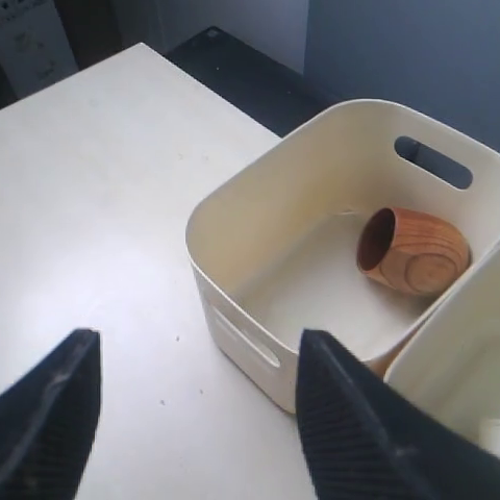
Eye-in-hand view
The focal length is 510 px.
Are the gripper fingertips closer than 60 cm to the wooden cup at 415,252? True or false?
True
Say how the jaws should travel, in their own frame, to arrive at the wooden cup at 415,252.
Right 18.0 cm, down 9.7 cm, forward 29.2 cm
